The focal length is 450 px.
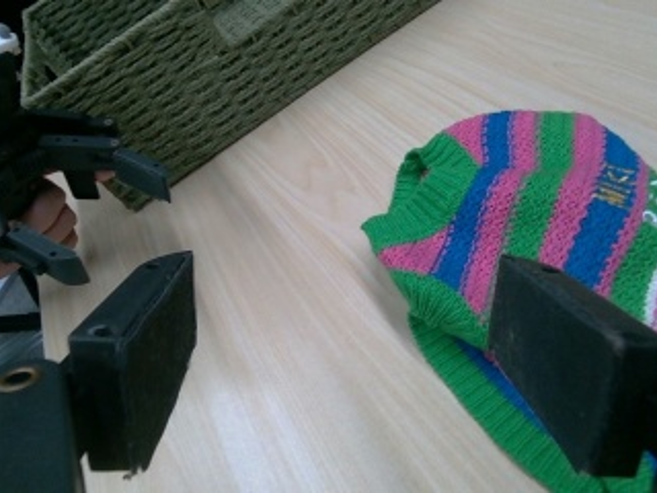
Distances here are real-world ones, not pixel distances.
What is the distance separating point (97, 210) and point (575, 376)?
43.1 centimetres

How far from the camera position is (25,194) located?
0.907 ft

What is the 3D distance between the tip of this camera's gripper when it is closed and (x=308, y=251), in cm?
18.2

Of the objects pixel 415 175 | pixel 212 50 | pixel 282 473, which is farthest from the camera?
pixel 212 50

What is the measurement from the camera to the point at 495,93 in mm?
317

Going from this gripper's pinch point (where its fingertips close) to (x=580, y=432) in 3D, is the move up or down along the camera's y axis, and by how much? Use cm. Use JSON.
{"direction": "down", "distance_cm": 2.3}

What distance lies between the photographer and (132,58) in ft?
1.03

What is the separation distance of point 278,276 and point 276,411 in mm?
87

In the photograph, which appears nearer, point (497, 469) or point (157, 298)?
point (157, 298)

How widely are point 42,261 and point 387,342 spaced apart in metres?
0.18

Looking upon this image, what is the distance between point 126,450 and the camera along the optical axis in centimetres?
6.6

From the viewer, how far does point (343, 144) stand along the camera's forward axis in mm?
342

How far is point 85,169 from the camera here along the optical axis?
0.28 m

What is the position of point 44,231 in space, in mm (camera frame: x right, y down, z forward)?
(-190, -10, 285)

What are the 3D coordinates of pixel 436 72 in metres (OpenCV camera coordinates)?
(0.083, -0.135, 0.352)

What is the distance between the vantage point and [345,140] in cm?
34.4

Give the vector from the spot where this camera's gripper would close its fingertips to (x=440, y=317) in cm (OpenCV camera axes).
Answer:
(4.9, 2.6, 9.5)

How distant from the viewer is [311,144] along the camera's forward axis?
1.167ft

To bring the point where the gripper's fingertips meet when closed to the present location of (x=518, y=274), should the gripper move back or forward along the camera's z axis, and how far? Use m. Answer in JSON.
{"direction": "back", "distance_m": 0.021}

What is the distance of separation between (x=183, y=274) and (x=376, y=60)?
0.35 m

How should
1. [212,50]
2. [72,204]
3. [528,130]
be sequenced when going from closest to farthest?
[528,130], [212,50], [72,204]

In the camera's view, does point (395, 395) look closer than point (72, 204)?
Yes

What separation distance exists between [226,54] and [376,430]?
291 mm

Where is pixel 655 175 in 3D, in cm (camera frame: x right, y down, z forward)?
(15.2, -3.3, 21.6)

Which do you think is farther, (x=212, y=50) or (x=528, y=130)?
(x=212, y=50)

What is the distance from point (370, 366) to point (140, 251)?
22.1cm

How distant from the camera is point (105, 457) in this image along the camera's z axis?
6.7cm
